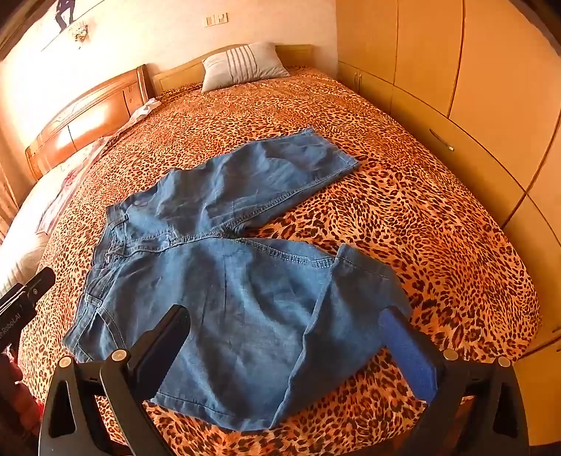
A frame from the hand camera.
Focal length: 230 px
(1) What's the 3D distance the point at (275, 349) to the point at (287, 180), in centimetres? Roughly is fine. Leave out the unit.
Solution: 30
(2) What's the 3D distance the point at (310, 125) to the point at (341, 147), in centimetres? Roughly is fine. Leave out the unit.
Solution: 16
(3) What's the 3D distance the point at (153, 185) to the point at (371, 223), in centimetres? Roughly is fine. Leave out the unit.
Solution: 49
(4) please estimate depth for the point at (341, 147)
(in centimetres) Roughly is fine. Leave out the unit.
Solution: 51
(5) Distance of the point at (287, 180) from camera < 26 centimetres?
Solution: no
